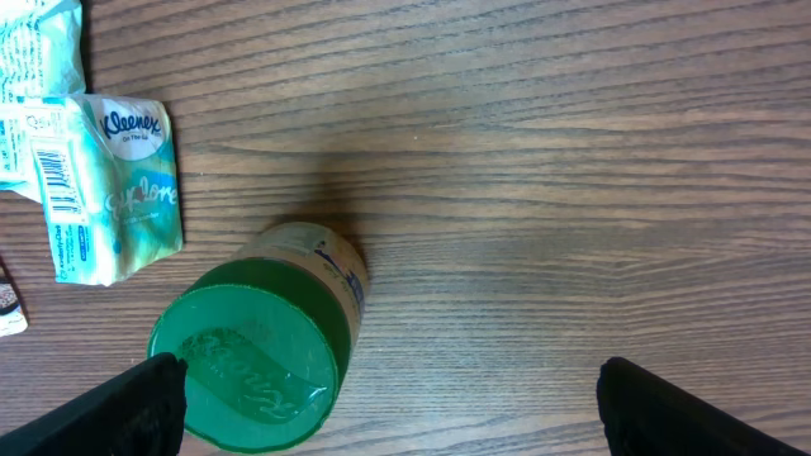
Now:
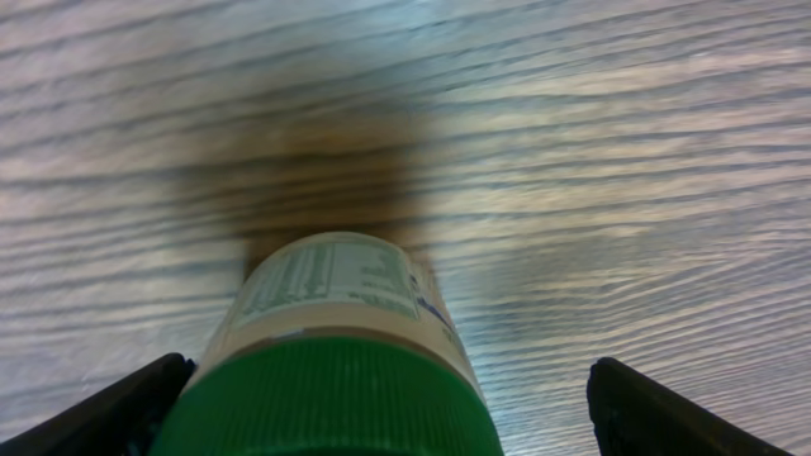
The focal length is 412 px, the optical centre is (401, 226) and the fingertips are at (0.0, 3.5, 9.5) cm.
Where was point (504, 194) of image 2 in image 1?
[553, 190]
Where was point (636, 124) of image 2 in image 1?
[647, 152]
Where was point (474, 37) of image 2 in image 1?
[542, 89]
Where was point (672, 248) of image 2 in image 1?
[670, 241]
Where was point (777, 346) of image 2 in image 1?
[754, 329]
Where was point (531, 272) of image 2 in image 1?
[566, 246]
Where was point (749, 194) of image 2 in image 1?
[730, 208]
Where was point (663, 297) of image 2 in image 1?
[663, 276]
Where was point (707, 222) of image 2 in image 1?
[698, 225]
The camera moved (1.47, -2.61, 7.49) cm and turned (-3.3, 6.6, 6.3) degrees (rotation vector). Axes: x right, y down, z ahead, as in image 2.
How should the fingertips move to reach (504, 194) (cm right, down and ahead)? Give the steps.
Same point in image 1: (553, 190)
Lens distortion: small
Without the rotation = (553, 190) rotated by (3.3, -6.6, -6.3) degrees = (496, 154)
Disparity in y = 154 - 194 = -40 px
Pixels from centre = 154 - 226 = -72 px
Depth = (focal length × move down - pixels from centre × move ahead) / disparity = (412 × (-2.61) - (-72) × 7.49) / (-40) = (-1075.32 - (-539.28)) / (-40) = -536.04 / (-40) = 13.4 cm
Right of the camera = (x - centre x) × depth / focal length = (504 - 401) × 13.4 / 412 = 3.4 cm
Down from the camera = (y - centre y) × depth / focal length = (194 - 226) × 13.4 / 412 = -1.0 cm
From the fingertips = (right, down, depth) - fingertips = (3.4, -1.0, 13.4) - (0.0, 3.5, 9.5) = (3.4, -4.5, 3.9) cm
If I closed now, would that point be between the fingertips? no
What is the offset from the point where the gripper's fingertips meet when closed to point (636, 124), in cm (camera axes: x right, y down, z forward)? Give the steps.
Same point in image 1: (647, 152)
Lens distortion: small
Without the rotation = (647, 152) rotated by (3.3, -6.6, -6.3) degrees = (579, 109)
Disparity in x = 579 - 636 = -57 px
Pixels from centre = 579 - 401 = 178 px
Depth = (focal length × move right - pixels from centre × move ahead) / disparity = (412 × 1.47 - 178 × 7.49) / (-57) = (605.64 - 1333.22) / (-57) = -727.58 / (-57) = 12.8 cm
Right of the camera = (x - centre x) × depth / focal length = (636 - 401) × 12.8 / 412 = 7.3 cm
Down from the camera = (y - centre y) × depth / focal length = (124 - 226) × 12.8 / 412 = -3.2 cm
From the fingertips = (right, down, depth) - fingertips = (7.3, -3.2, 12.8) - (0.0, 3.5, 9.5) = (7.3, -6.7, 3.3) cm
If I closed now, would that point be between the fingertips? no
